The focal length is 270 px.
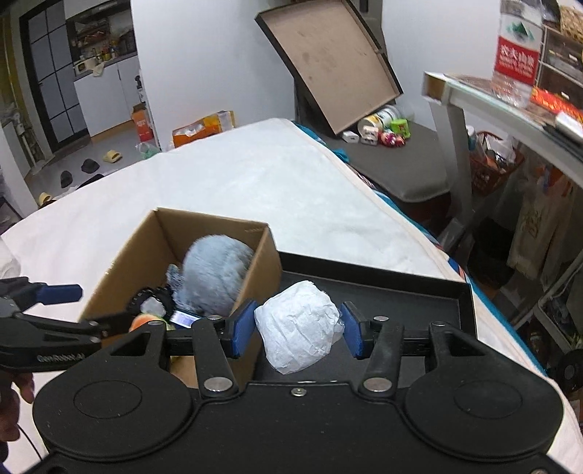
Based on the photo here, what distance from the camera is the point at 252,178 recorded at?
52.0 centimetres

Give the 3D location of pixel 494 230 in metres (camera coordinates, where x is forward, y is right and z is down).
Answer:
(0.646, 0.573, -0.028)

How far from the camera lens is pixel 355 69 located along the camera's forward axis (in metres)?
0.697

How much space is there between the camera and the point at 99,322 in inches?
6.21

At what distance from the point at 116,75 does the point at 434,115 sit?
2693mm

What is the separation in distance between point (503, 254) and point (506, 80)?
20.69 inches

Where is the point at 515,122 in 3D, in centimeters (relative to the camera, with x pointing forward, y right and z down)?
(21.2, 24.4, -13.3)

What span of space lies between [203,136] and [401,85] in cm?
96.3

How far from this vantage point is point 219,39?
1158mm

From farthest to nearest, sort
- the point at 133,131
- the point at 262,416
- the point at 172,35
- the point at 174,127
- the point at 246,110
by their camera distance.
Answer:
the point at 133,131 → the point at 246,110 → the point at 174,127 → the point at 172,35 → the point at 262,416

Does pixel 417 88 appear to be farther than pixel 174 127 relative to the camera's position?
No

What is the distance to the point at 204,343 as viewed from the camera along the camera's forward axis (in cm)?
7.7

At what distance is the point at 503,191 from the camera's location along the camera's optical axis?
2.094ft

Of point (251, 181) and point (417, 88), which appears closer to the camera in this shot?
point (251, 181)

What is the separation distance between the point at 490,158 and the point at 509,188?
191 millimetres

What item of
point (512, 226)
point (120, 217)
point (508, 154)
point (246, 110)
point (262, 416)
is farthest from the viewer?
point (246, 110)

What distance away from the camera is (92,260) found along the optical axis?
0.385 m

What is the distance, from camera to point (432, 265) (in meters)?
0.341

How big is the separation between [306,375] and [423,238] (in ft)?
0.825

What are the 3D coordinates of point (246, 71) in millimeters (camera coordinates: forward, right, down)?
(1358, -303, -993)

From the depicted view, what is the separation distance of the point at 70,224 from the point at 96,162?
1620mm

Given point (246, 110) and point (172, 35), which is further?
point (246, 110)

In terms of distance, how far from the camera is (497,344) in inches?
9.80
